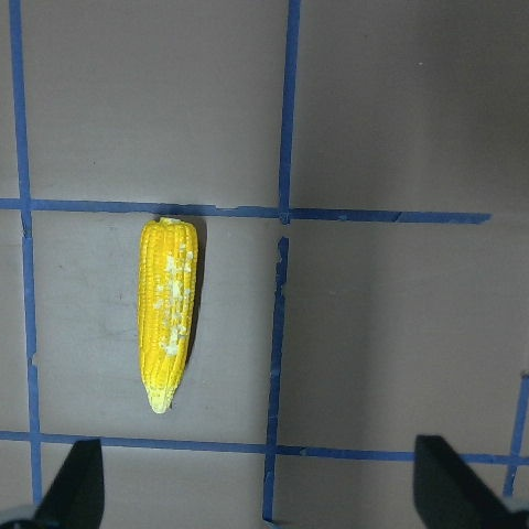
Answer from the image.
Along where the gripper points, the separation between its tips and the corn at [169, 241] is 277 millimeters.
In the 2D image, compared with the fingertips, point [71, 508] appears lower.
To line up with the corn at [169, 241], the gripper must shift left.
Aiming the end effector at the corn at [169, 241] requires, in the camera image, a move up.
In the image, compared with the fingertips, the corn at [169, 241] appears higher.
